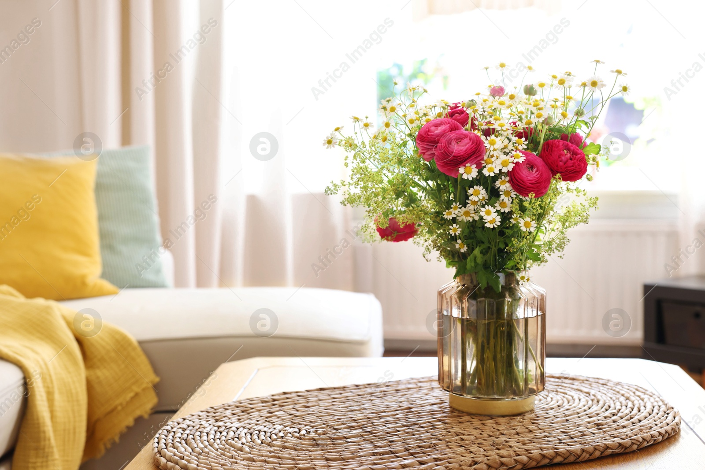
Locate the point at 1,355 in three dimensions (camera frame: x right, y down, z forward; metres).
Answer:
(-0.68, 0.23, 1.18)

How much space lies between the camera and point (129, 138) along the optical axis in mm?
2840

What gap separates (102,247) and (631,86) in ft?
7.64

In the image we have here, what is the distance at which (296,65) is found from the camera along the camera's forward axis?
9.17 ft

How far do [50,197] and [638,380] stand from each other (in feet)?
5.16

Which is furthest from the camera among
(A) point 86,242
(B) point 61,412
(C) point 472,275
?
(A) point 86,242

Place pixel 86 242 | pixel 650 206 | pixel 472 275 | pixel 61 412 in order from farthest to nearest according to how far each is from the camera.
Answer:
pixel 650 206 > pixel 86 242 > pixel 61 412 > pixel 472 275

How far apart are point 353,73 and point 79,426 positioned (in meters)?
1.96

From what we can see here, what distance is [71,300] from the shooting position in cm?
171

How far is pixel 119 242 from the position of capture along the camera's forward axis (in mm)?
1883

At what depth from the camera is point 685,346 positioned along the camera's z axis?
7.79 feet

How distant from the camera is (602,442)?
2.34ft

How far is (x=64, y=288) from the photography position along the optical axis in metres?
1.70

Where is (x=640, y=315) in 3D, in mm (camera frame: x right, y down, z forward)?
(1295, 363, 2730)

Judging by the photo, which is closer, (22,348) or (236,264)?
(22,348)

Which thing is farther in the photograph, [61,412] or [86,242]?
[86,242]

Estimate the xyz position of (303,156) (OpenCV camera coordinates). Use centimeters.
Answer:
(-23, -36, 281)

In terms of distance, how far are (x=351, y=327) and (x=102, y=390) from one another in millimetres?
598

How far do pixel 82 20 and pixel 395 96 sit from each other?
247 centimetres

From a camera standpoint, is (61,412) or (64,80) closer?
(61,412)

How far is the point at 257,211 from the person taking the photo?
2873 mm

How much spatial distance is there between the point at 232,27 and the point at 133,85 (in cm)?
53

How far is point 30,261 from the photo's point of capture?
169 cm
